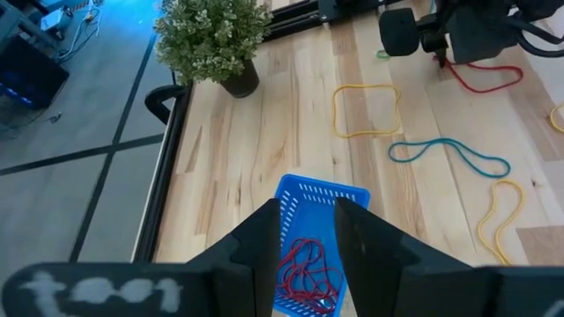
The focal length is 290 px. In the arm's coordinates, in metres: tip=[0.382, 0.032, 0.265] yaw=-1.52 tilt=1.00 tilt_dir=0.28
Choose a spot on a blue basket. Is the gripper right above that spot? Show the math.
Blue basket: at (306, 195)
Spot straight below the gripper: (374, 308)
Error right in the image ≈ -0.064 m
Error up in the image ≈ 0.139 m
Image right, in the arm's axes = (cos(yaw), sin(yaw)) = (cos(-1.52), sin(-1.52)) = (0.051, -0.999)
Image up, in the arm's axes = (-sin(yaw), cos(yaw)) = (0.999, 0.051)
Move = error right × image right + error up × image up = -0.064 × (0.051, -0.999) + 0.139 × (0.999, 0.051) = (0.136, 0.071) m
Target = tip + move = (0.382, 0.032) + (0.136, 0.071) = (0.518, 0.103) m
Distance to move = √(0.136² + 0.071²) = 0.153 m
Lined up (within 0.02 m)? 0.153 ≥ 0.02, so no
